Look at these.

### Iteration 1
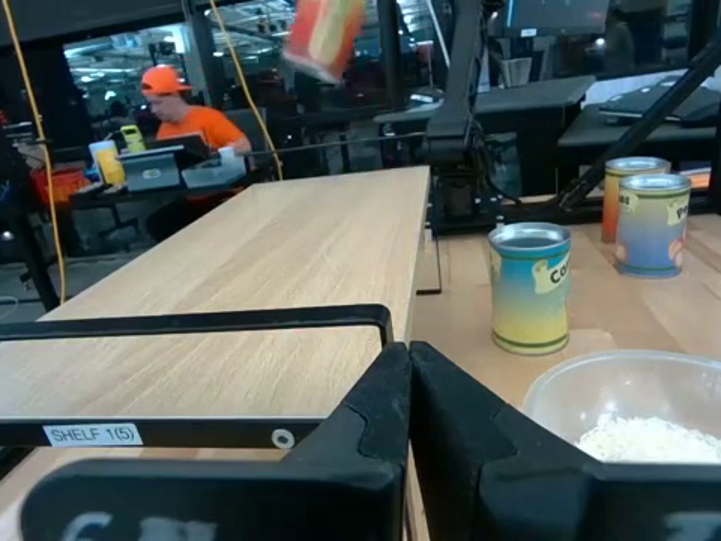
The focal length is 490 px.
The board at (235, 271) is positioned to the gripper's left.
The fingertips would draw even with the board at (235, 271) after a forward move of 6.8in.

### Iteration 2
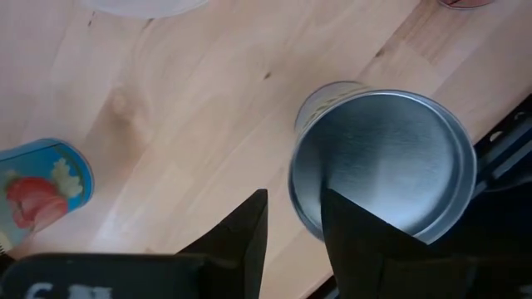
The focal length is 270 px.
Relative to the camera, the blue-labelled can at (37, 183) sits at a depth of 7.3in.

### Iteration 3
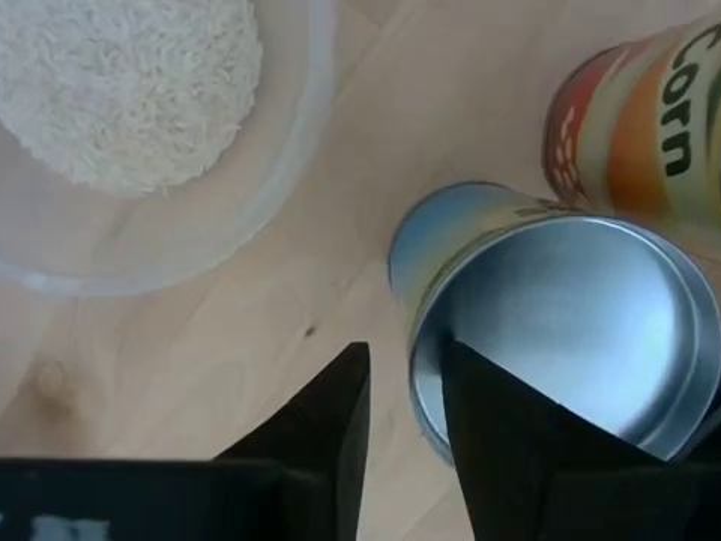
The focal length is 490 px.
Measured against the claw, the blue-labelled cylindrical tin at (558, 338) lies right.

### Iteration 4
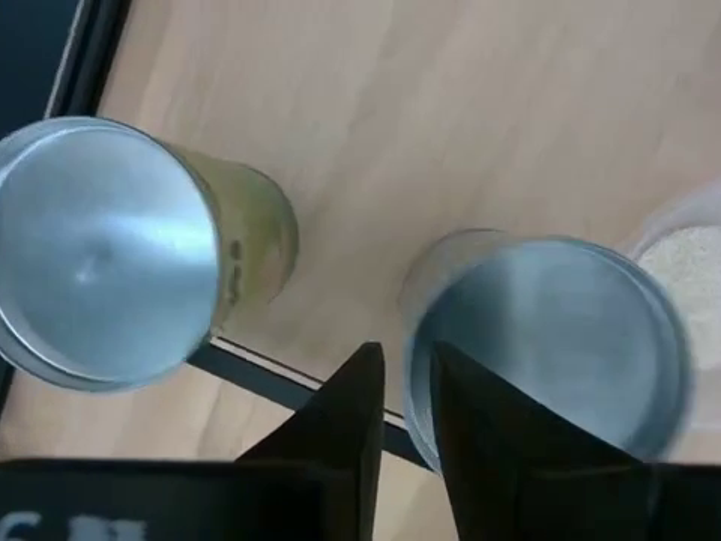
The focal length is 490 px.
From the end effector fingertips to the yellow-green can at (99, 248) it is 3.3in.

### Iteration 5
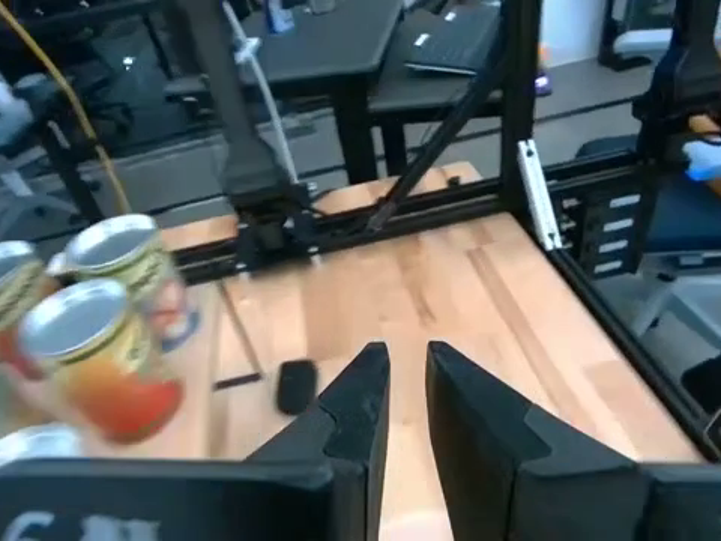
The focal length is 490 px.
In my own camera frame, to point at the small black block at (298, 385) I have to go down.
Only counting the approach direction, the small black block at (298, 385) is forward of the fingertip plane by 14.0in.
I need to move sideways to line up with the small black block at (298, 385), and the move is 3.0in left.

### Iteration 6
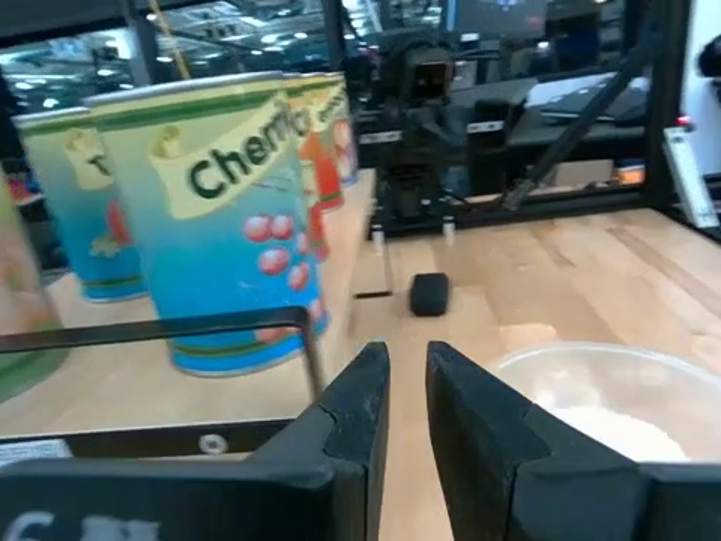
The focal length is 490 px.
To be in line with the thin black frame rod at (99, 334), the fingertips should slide 3.4in left.
